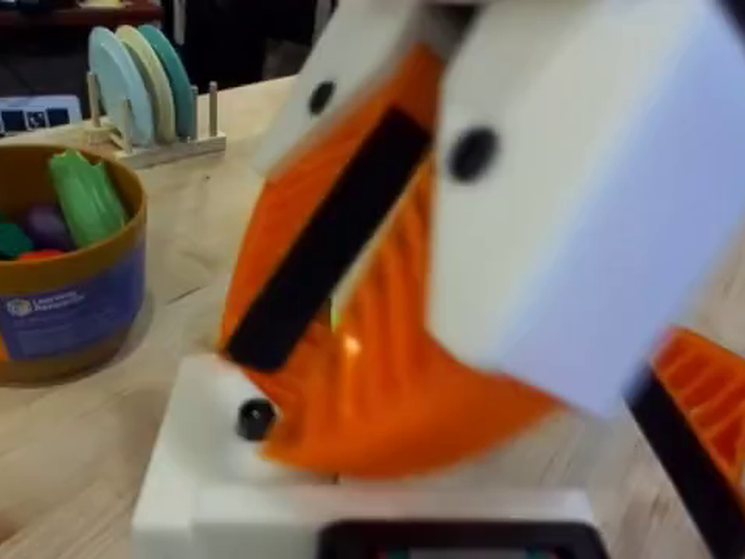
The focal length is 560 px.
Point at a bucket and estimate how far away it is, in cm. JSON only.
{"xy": [28, 317], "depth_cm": 30.2}
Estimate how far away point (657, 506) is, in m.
0.343
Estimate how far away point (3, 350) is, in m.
0.315
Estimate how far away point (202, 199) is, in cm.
54.8
